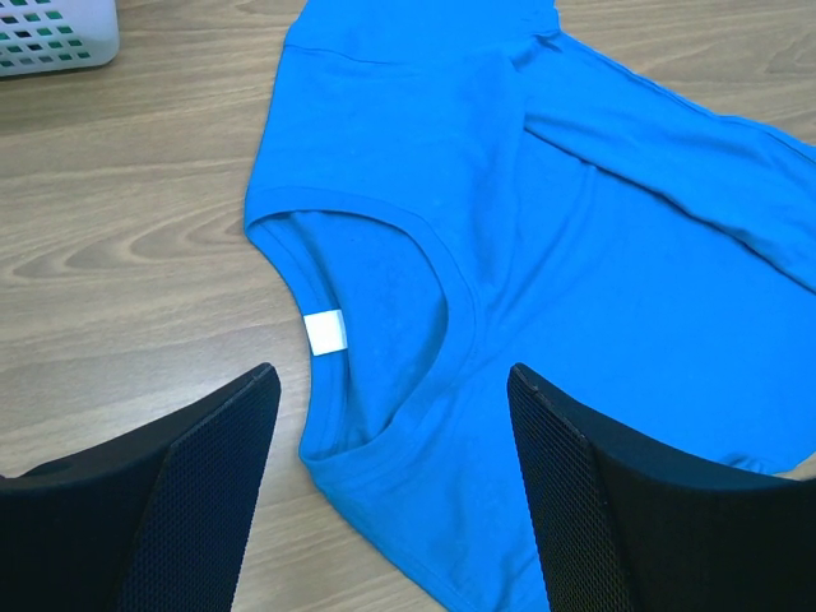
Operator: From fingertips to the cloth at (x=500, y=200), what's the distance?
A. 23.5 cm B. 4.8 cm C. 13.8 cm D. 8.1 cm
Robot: A
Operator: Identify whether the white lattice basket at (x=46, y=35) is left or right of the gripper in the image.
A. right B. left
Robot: B
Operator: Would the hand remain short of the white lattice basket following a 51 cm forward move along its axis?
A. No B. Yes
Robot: A
